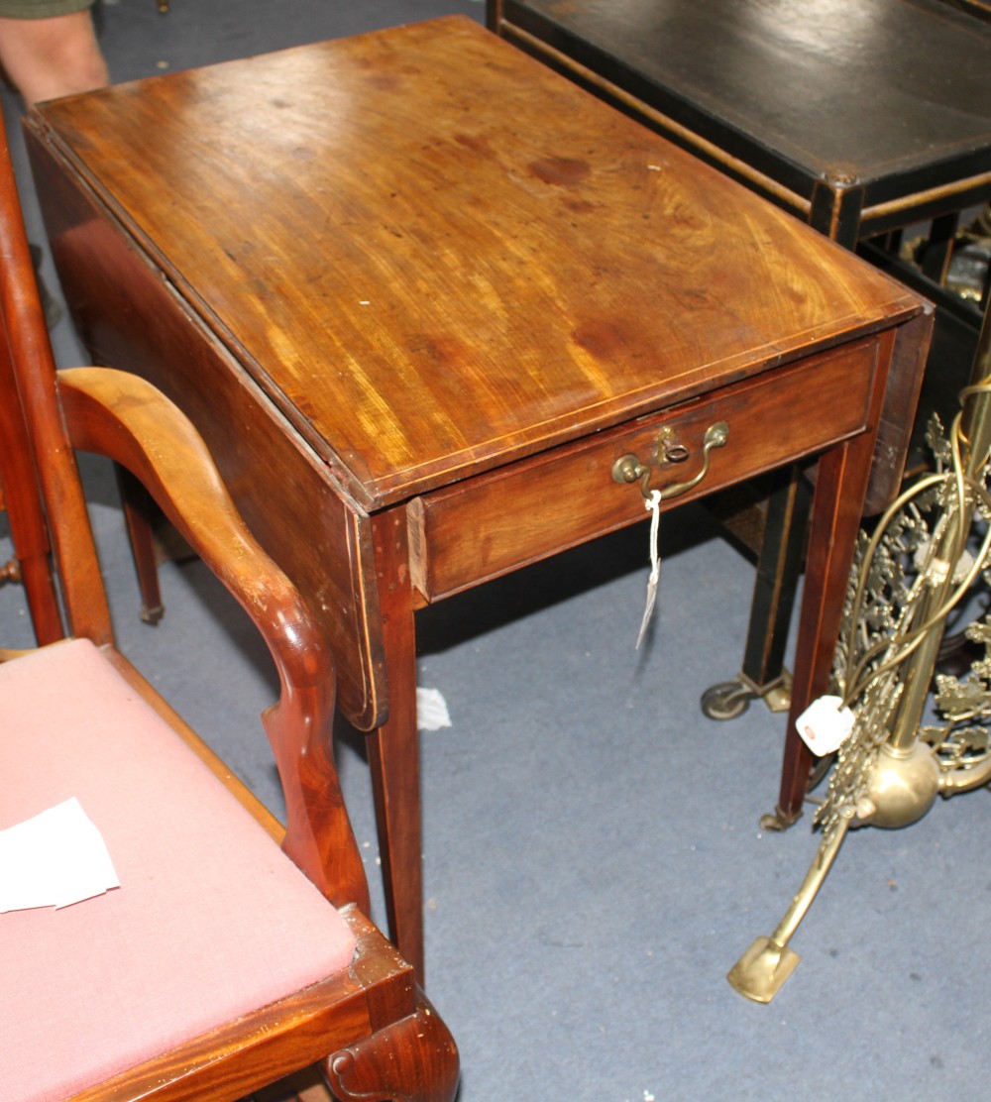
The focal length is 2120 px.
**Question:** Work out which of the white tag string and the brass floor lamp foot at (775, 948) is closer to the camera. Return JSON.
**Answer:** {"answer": "white tag string"}

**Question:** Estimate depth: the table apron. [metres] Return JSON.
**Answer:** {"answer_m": 1.73}

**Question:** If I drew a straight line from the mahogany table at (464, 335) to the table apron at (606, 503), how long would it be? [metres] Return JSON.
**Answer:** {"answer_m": 0.18}

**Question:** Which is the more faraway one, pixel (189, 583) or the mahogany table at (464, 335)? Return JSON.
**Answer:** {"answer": "pixel (189, 583)"}

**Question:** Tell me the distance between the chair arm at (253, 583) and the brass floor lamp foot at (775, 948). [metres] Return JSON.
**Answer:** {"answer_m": 0.82}

